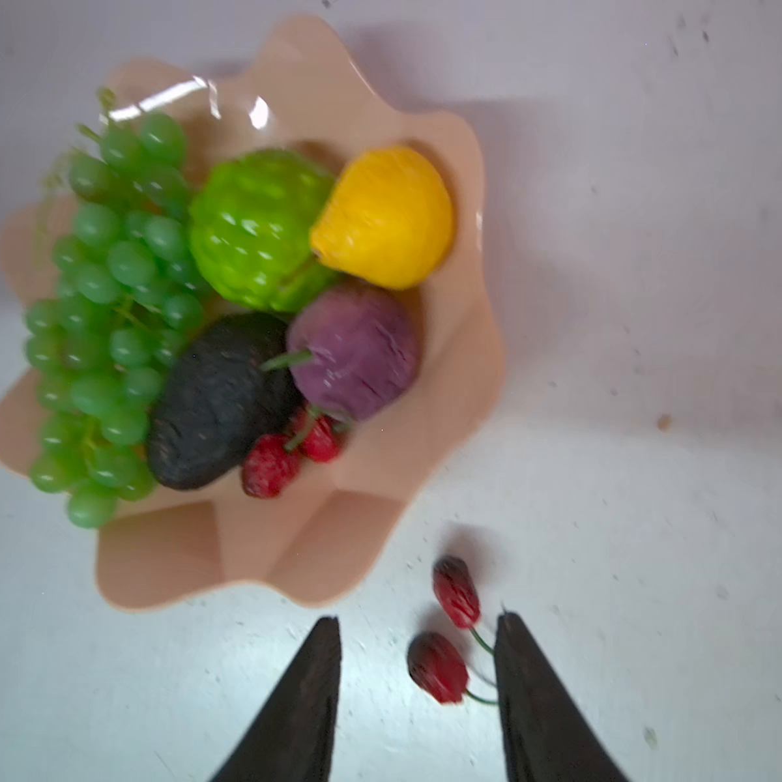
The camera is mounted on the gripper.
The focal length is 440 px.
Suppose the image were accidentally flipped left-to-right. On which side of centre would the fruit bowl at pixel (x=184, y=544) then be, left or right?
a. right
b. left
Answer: a. right
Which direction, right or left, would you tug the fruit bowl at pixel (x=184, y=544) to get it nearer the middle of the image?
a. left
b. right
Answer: b. right
